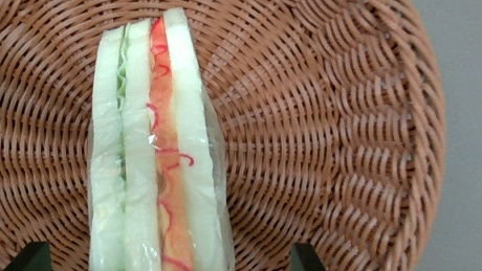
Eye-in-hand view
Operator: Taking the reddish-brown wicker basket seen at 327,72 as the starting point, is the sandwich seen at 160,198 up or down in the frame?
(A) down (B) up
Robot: (A)
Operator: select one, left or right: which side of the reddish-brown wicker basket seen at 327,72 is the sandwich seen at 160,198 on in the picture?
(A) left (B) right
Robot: (A)
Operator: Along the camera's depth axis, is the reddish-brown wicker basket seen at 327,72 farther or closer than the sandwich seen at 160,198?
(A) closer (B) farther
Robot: (B)
